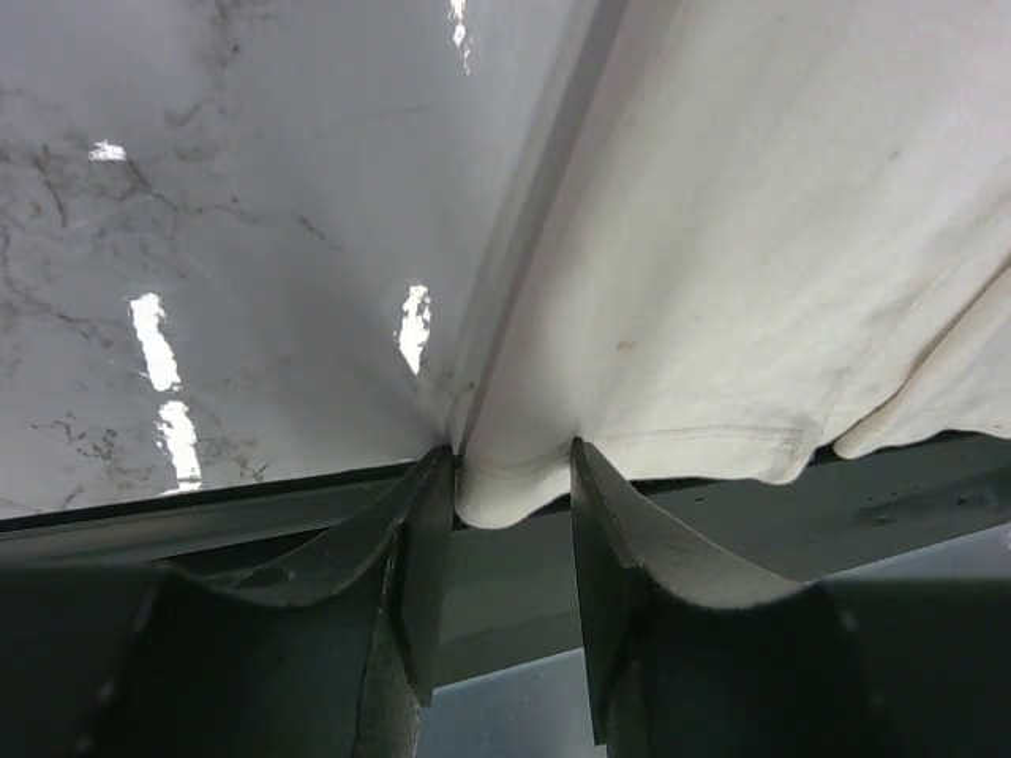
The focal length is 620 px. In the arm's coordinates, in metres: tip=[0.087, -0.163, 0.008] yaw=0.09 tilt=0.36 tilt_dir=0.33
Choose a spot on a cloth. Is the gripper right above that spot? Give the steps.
Cloth: pixel (766, 277)
Spot straight below the gripper: (507, 459)
Offset right in the image ≈ 0.062 m
Offset up in the image ≈ 0.038 m
Image right, in the arm's axes = (cos(yaw), sin(yaw)) = (cos(0.09), sin(0.09)) = (0.996, 0.090)
Image up, in the arm's axes = (-sin(yaw), cos(yaw)) = (-0.090, 0.996)
Move = offset right × image right + offset up × image up = 0.062 × (0.996, 0.090) + 0.038 × (-0.090, 0.996) = (0.058, 0.043) m
Target = tip + move = (0.087, -0.163) + (0.058, 0.043) = (0.145, -0.120) m
Length of the move = √(0.058² + 0.043²) = 0.072 m
Lined up (within 0.02 m)? 0.072 ≥ 0.02, so no
